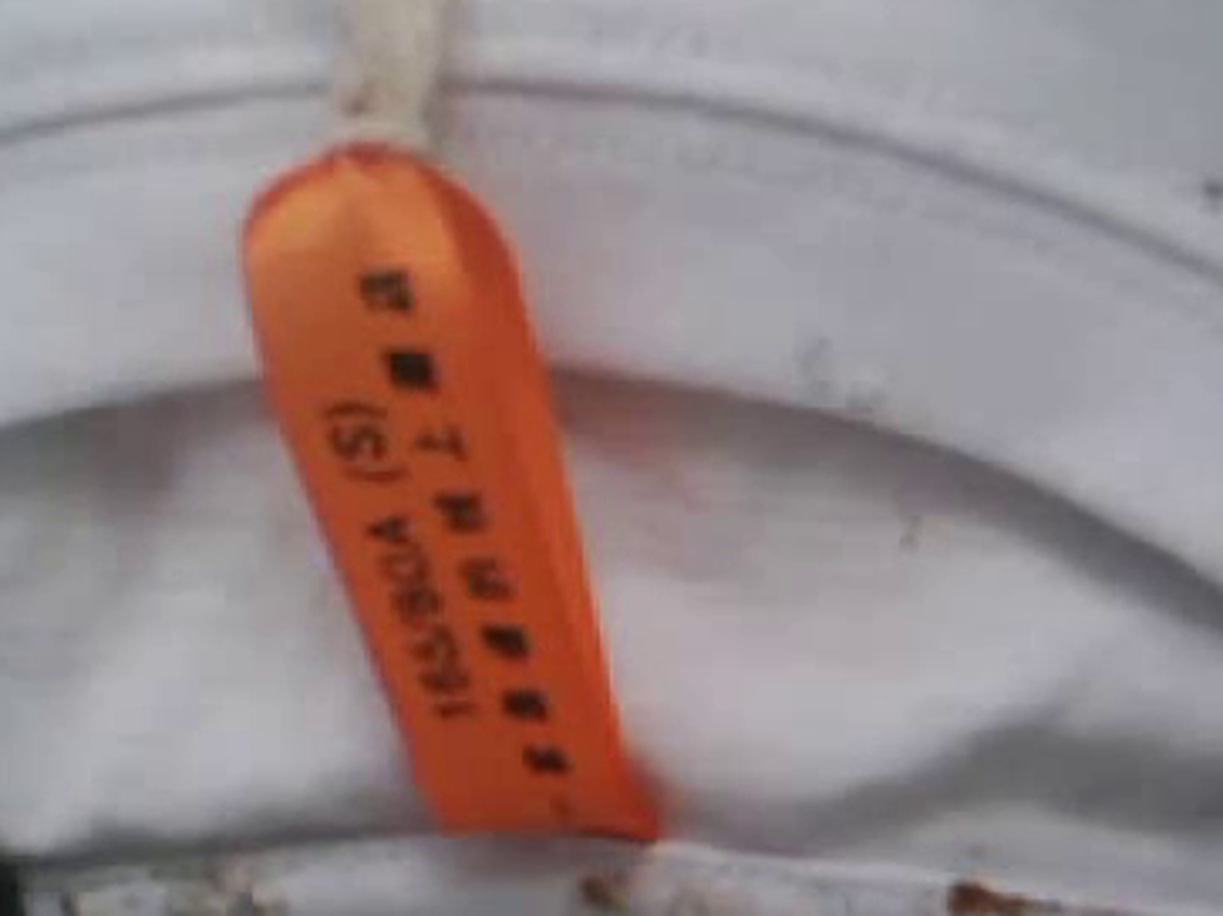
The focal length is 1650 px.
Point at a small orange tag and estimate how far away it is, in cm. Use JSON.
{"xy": [395, 338], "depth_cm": 8.6}
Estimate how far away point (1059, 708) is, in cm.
11.0
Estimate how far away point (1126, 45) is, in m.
0.100
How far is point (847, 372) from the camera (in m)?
0.103
